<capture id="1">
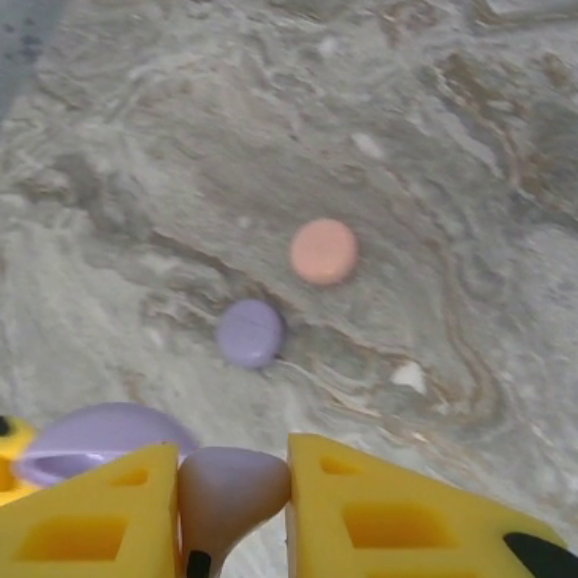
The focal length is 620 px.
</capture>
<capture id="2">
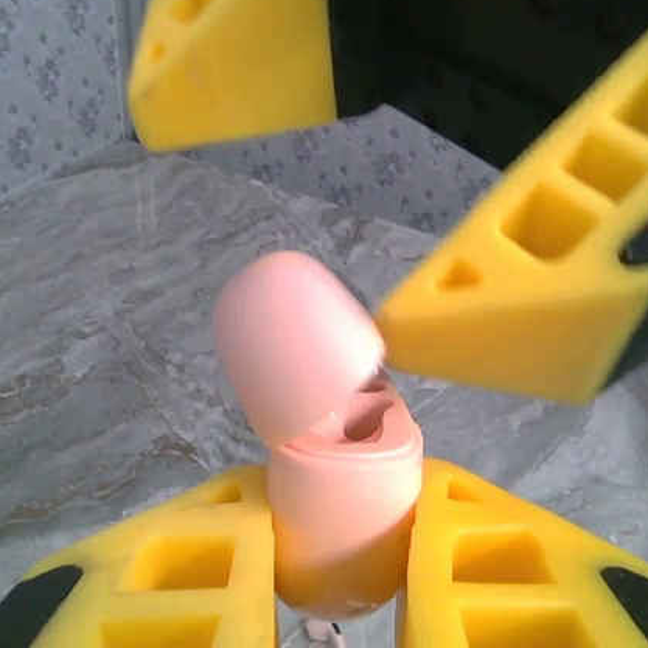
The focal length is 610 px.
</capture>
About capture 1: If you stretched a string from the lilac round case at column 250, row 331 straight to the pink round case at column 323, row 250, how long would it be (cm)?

around 7.7 cm

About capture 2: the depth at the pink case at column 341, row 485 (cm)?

around 7.0 cm

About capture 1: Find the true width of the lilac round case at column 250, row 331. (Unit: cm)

around 5.0 cm

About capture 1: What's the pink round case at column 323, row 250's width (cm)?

around 4.9 cm

